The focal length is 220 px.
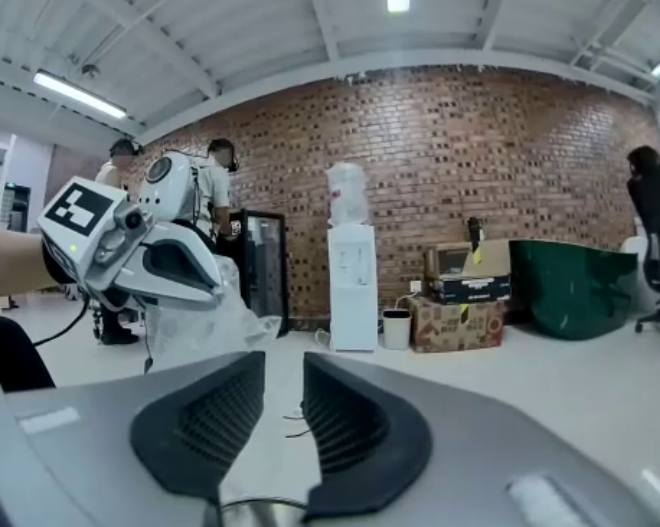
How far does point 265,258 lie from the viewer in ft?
5.750

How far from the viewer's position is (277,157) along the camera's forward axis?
6.347ft

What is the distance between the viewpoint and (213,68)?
5.216ft

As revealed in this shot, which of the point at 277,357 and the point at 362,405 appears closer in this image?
the point at 362,405

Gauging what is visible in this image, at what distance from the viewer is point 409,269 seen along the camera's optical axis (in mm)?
1807

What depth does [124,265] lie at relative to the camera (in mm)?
147

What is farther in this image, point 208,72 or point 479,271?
point 208,72

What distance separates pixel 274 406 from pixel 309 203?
5.202ft

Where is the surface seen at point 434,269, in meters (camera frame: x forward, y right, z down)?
(1.526, 0.743, 0.051)

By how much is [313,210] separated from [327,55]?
1670mm

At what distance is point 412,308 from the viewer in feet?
5.036

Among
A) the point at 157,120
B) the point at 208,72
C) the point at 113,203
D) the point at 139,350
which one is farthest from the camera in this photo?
the point at 157,120

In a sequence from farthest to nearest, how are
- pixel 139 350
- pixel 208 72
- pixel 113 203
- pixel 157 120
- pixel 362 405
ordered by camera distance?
pixel 157 120 → pixel 208 72 → pixel 139 350 → pixel 113 203 → pixel 362 405

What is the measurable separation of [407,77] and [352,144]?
37.63 inches

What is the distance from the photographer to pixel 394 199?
1802 mm

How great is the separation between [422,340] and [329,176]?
4.303 feet

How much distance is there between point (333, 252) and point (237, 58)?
223.7 cm

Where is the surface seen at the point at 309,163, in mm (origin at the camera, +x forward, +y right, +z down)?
(1891, -172, -929)

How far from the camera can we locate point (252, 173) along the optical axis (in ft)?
6.499

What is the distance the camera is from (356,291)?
1.454 metres

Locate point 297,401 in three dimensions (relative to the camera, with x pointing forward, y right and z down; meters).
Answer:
(0.916, -0.127, 0.640)

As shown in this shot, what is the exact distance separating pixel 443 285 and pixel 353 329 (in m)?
0.648

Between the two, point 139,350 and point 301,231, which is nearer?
point 139,350
